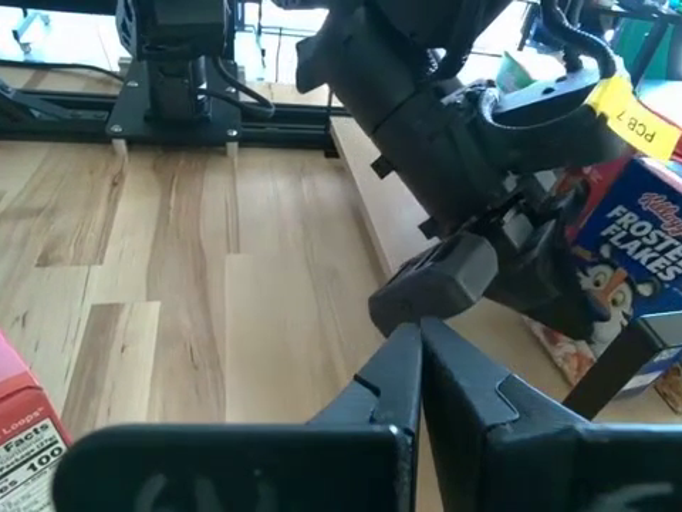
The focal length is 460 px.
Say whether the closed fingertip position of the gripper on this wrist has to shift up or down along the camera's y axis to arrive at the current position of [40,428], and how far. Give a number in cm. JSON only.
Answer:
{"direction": "down", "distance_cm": 3.9}

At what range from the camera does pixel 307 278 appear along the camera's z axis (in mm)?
372

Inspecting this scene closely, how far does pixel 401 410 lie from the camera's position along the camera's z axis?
62 mm

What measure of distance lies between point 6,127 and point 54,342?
10.64 inches

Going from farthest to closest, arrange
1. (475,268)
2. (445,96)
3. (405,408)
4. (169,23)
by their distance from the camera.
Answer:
(169,23)
(445,96)
(475,268)
(405,408)

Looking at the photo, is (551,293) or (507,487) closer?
(507,487)

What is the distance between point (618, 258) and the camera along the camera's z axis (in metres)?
0.228

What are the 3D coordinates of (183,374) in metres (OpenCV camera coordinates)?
(-0.097, 0.074, 0.295)

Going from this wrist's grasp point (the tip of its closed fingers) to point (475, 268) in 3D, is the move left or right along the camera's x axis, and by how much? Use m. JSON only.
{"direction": "right", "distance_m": 0.033}

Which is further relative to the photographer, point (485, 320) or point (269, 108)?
point (269, 108)

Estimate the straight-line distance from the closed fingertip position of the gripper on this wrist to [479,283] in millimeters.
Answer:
73

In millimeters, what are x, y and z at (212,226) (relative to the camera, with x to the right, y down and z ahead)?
(-109, -25, 405)

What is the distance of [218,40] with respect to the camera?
44.0 cm

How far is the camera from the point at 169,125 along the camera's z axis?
479 mm

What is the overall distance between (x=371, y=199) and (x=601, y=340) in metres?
0.209

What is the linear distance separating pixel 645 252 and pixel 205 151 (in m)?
0.418

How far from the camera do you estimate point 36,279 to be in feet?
1.114

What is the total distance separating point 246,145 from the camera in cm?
51.0

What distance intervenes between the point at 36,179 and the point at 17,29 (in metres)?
0.380

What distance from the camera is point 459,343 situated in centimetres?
8.6

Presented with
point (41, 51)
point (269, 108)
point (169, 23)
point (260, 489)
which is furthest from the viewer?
point (41, 51)

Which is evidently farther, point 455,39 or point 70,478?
point 455,39

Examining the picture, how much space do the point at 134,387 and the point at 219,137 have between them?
27.7 centimetres

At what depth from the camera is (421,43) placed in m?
0.192

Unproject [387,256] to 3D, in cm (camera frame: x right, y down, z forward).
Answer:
(3.4, 0.0, 33.5)

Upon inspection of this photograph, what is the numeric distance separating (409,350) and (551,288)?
0.558ft

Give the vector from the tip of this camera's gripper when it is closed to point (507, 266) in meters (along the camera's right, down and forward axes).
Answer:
(0.062, -0.013, 0.110)
